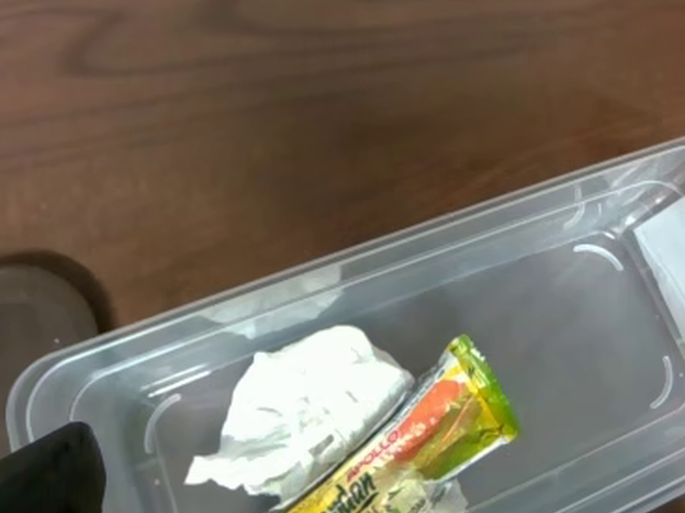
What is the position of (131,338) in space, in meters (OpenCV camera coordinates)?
(-0.077, 0.030, 0.230)

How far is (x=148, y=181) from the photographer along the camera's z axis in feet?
1.180

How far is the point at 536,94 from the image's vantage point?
389 millimetres

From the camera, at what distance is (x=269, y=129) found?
373 millimetres

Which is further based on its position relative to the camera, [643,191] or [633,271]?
[633,271]

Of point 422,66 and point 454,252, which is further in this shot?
point 422,66

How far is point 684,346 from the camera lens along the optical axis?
1.089ft

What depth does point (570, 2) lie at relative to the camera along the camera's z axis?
412 mm

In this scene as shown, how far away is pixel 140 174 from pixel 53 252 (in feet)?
0.210

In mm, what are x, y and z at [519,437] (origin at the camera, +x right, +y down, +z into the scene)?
(97, 98, 323)

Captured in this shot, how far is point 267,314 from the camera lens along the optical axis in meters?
0.293

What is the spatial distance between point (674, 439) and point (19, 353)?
0.357 metres

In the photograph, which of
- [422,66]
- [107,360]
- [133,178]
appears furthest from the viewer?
[422,66]

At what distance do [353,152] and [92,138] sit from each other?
15.4 cm

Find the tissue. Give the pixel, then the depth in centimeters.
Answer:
(305, 407), 29.6 centimeters

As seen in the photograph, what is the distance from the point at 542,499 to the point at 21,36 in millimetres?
408

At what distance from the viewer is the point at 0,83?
1.230 feet

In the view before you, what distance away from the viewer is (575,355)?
0.337 m
